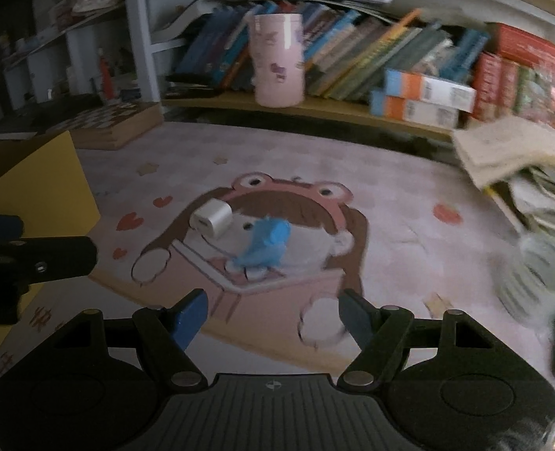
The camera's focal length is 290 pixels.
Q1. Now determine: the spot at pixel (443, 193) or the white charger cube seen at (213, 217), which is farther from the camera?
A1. spot at pixel (443, 193)

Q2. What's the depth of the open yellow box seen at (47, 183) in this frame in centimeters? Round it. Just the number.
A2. 22

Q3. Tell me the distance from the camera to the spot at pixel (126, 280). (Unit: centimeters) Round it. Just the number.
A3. 24

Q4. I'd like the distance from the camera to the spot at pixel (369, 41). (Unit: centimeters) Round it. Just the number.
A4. 42

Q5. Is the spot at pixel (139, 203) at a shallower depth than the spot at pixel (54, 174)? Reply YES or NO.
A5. NO

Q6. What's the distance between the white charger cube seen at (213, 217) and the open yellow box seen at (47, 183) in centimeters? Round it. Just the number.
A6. 18

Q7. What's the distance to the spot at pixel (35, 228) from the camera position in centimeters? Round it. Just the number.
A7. 22

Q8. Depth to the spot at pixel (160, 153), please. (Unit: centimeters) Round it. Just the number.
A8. 45

